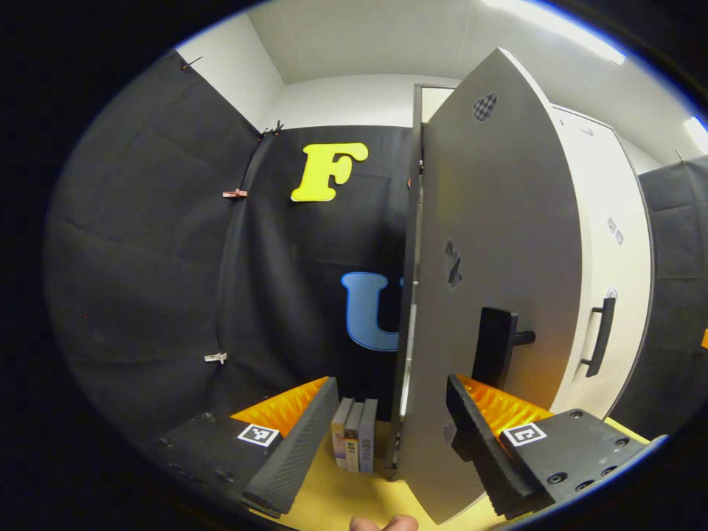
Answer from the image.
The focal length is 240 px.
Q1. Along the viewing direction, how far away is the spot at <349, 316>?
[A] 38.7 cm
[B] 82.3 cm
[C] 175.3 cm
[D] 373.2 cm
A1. B

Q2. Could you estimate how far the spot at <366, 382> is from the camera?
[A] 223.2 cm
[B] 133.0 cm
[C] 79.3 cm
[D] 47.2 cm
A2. C

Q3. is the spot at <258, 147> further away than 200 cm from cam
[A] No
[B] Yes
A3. A

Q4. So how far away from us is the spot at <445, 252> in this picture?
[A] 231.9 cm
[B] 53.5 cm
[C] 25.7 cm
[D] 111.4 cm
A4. C

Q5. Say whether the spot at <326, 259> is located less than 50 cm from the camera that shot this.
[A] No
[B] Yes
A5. A

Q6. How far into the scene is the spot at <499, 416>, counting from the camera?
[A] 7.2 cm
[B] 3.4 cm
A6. A

